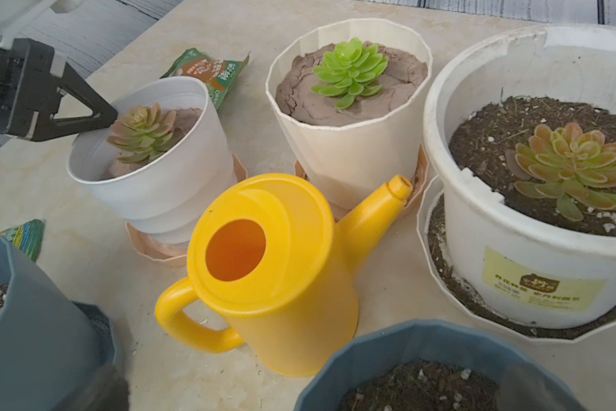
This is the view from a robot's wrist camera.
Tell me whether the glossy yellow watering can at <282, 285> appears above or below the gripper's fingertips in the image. above
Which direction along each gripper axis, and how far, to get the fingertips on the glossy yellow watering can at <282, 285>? left: 21 mm, then down: 73 mm, then forward: 100 mm
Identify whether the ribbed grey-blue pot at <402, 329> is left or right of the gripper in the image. right
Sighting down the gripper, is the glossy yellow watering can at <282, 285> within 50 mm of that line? no
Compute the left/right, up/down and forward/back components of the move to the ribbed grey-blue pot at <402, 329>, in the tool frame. right: 39 mm, then down: 65 mm, then forward: 67 mm
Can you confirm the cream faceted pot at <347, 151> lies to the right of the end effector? yes
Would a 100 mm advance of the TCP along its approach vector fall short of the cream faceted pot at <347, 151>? yes
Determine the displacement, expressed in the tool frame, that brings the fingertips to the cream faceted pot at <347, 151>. right: 19 mm, then down: 42 mm, then forward: 194 mm
